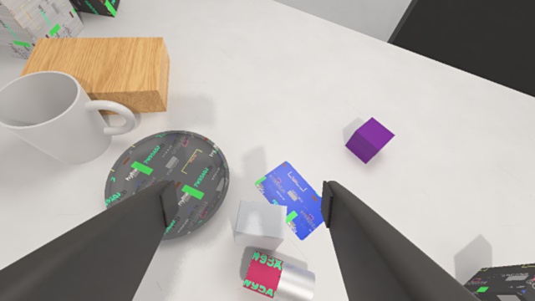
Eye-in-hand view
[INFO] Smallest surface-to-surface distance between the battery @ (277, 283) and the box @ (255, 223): 0.005 metres
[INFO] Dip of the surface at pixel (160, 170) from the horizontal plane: 0 degrees
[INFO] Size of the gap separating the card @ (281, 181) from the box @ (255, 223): 0.009 metres
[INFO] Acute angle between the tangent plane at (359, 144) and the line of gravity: 0 degrees
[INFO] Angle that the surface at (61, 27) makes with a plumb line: 0 degrees
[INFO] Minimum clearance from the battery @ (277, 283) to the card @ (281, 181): 0.032 metres
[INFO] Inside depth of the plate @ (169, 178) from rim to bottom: 0.009 metres
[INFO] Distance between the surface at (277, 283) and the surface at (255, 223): 0.059 metres
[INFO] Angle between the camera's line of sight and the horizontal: 59 degrees
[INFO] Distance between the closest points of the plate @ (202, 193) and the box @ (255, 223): 0.024 metres
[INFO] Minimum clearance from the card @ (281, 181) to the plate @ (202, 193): 0.032 metres
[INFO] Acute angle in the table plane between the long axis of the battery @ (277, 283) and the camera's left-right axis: 19 degrees
